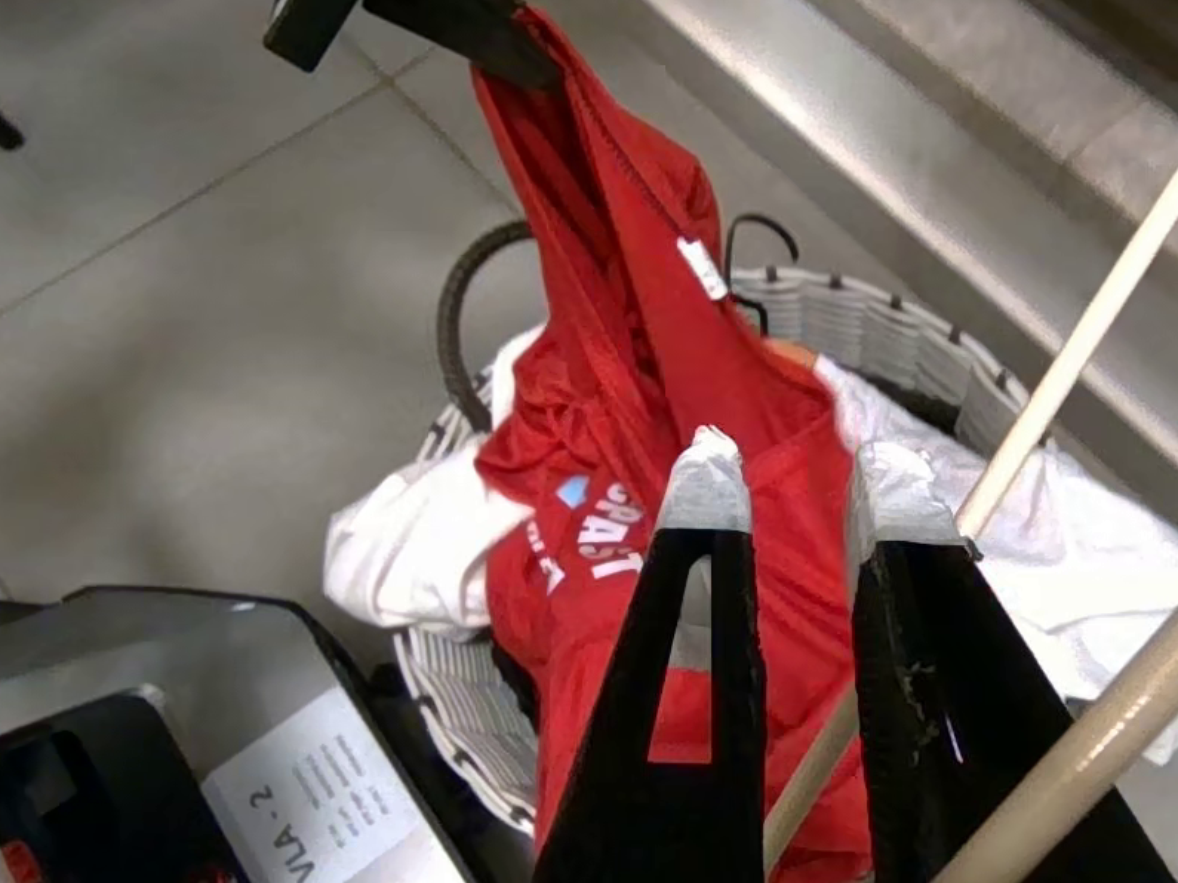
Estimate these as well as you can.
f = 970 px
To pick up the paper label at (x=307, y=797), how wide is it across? 9.7 cm
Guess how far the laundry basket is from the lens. 59.2 cm
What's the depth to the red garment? 36.0 cm
